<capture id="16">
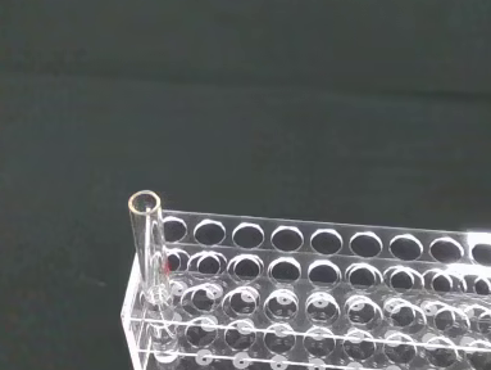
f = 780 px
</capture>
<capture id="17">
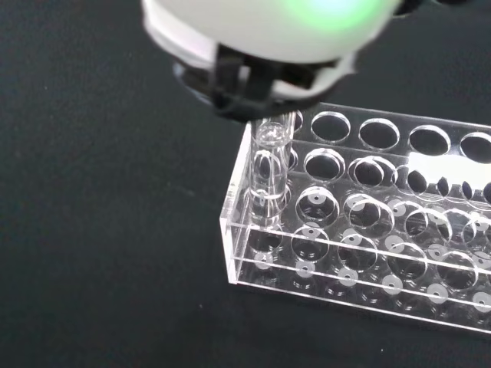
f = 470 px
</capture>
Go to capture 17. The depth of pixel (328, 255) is 0.239 m.
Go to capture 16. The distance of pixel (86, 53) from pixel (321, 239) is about 0.331 m.
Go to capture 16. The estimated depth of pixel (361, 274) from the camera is 0.472 m.
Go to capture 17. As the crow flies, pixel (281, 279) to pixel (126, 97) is 0.177 m.
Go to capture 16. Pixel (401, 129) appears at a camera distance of 0.636 m.
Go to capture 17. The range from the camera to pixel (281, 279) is 0.263 m.
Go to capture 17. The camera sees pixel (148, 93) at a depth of 0.345 m.
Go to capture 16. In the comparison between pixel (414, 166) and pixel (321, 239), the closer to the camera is pixel (321, 239).
